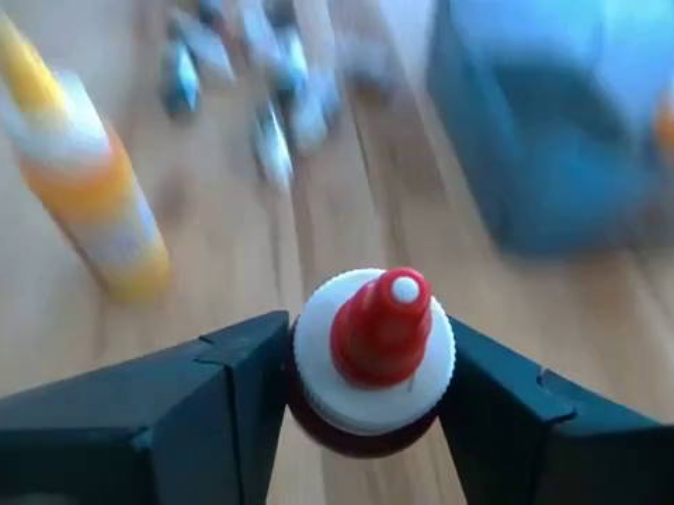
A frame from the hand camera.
Is the yellow cap at column 35, row 90 inside the sphere of radius 6.7 centimeters centered on the gripper fingertips? Yes or no? No
Gripper stays still; the yellow bottle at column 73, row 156 moves. Left or right in the image to align? Right
